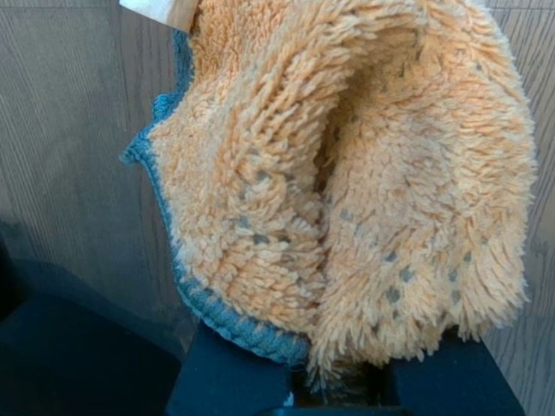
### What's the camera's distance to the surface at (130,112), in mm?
About 422mm.

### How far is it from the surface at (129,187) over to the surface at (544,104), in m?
Close to 0.382m.

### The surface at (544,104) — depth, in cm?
About 40.7cm from the camera.

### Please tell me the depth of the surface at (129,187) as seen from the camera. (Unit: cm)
I'd estimate 46.0cm.

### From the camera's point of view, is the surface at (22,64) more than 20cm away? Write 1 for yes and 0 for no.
1

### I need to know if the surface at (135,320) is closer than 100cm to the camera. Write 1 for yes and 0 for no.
1

